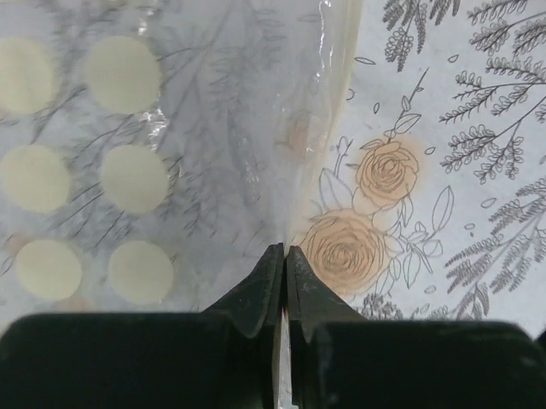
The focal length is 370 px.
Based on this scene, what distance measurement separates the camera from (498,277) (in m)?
0.17

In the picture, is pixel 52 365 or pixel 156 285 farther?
pixel 156 285

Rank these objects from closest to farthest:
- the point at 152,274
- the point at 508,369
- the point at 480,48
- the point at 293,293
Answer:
the point at 508,369, the point at 293,293, the point at 480,48, the point at 152,274

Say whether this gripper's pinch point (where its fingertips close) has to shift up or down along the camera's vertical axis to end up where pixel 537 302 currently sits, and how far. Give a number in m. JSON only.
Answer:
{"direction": "down", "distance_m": 0.027}

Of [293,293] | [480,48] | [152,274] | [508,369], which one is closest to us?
[508,369]

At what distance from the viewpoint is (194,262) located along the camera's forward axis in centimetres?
16.9

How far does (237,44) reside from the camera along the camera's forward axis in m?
0.15

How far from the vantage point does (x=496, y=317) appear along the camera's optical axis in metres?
0.17

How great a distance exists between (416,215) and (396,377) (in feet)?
0.47

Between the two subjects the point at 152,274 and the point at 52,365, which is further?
the point at 152,274

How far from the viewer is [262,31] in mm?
144

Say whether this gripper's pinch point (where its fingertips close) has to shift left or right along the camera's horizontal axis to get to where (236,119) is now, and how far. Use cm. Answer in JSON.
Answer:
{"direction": "left", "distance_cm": 2.0}

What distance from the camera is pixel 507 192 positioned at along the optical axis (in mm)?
157

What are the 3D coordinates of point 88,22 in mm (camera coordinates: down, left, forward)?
(-71, 72, 145)

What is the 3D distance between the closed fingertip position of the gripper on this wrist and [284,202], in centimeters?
2.4

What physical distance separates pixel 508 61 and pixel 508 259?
0.287 feet

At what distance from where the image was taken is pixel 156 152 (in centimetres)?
15.7

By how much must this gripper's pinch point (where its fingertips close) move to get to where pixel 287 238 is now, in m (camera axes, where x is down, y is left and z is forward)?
(-0.005, -0.002, 0.016)

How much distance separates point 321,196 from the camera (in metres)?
0.16

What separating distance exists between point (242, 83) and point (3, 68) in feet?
0.31

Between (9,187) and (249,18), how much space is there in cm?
12.5

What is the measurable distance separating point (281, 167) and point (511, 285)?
123 mm

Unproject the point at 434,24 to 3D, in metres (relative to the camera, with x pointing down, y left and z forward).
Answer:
(-0.071, -0.064, 0.142)

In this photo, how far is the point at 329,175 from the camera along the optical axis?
6.20 inches

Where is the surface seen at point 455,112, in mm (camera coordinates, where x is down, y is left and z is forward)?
(-39, -76, 149)

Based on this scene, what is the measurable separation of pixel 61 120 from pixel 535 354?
173 millimetres

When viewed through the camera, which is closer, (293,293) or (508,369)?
(508,369)
